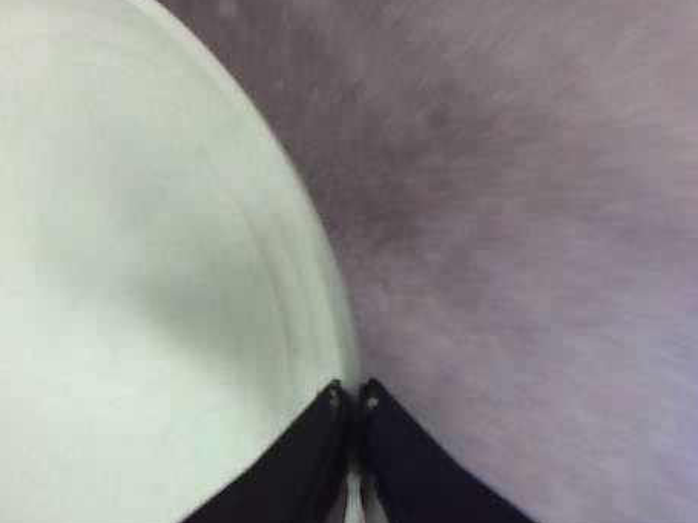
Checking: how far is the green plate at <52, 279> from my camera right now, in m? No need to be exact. About 0.18 metres
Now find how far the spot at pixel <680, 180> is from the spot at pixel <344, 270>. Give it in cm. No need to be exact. About 11 centimetres
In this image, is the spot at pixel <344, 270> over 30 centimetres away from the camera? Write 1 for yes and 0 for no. 0
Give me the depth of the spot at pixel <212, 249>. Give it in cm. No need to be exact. About 16 centimetres
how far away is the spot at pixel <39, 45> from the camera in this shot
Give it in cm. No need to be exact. About 16 centimetres
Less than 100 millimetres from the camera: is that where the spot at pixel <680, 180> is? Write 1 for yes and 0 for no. 0
